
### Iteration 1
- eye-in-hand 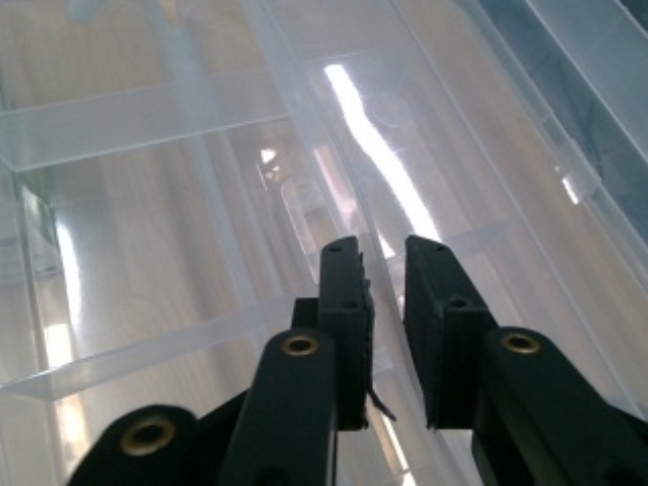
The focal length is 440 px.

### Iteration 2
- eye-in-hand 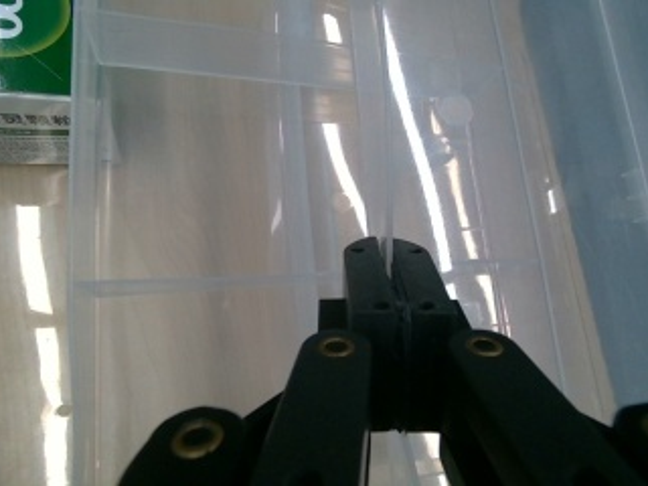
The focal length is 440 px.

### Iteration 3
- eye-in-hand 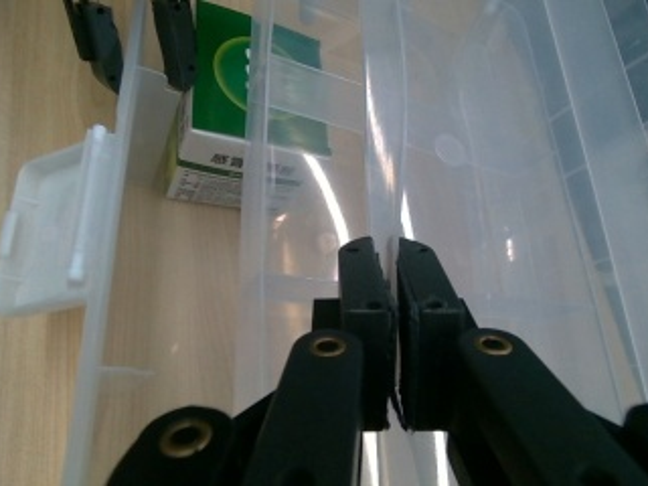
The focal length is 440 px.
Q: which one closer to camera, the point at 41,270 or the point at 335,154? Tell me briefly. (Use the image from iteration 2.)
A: The point at 41,270 is the nearer one.
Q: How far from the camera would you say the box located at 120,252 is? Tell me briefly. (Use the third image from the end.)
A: It's about 25.1 cm away.
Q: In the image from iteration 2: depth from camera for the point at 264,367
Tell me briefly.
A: Looks like 27.2 cm.
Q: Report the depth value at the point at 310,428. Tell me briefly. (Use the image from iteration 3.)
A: It's about 5.5 cm away.
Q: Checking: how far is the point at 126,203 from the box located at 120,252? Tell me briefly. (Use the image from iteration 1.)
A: I get 3.0 cm.
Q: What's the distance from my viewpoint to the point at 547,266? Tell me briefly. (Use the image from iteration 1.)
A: Roughly 28.8 cm from the viewpoint.
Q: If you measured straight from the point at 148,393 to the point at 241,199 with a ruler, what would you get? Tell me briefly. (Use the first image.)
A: It comes to 11.9 cm.
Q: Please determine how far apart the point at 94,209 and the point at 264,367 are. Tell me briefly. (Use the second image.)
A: It comes to 13.6 cm.
